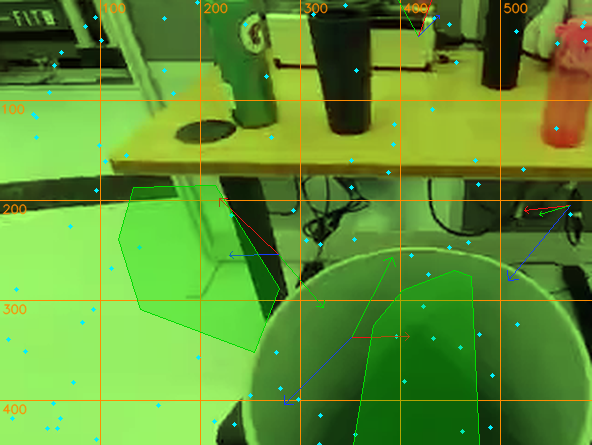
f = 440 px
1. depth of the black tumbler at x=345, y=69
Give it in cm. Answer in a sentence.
The camera's distance to the black tumbler at x=345, y=69 comes out to 68.3cm.
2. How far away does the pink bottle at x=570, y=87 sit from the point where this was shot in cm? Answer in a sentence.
Along the camera's viewing axis, the pink bottle at x=570, y=87 is 57.2cm out.
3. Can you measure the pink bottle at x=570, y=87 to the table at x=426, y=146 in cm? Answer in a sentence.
The distance of the pink bottle at x=570, y=87 from the table at x=426, y=146 is about 22.6cm.
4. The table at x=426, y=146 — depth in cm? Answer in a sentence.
The range from the camera to the table at x=426, y=146 is 67.4cm.
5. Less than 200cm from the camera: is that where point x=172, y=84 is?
Yes
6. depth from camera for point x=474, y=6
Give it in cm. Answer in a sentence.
As far as I can tell, point x=474, y=6 is 106.8cm from the camera.
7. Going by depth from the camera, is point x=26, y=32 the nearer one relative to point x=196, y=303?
No
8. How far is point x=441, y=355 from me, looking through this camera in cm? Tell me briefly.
Point x=441, y=355 sits 13.1cm from the camera.
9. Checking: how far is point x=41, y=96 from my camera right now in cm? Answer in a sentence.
From where the picture was taken, point x=41, y=96 is about 336.5cm away.
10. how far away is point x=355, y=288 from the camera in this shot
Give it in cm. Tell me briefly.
The camera sees point x=355, y=288 at a depth of 12.2cm.
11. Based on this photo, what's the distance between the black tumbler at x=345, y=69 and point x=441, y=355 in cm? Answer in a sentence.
A string stretched from the black tumbler at x=345, y=69 to point x=441, y=355 would measure 61.5cm.
